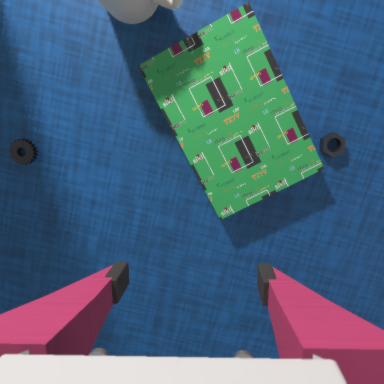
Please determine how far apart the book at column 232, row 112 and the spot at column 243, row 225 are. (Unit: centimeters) About 14.6 cm.
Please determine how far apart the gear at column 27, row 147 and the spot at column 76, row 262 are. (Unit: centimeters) About 16.0 cm.
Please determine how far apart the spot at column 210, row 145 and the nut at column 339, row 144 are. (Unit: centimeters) About 15.6 cm.
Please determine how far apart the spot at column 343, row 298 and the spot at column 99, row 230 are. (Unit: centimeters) About 34.0 cm.
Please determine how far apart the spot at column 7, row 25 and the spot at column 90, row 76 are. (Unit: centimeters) About 10.8 cm.
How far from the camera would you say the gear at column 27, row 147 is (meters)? About 0.386 m.
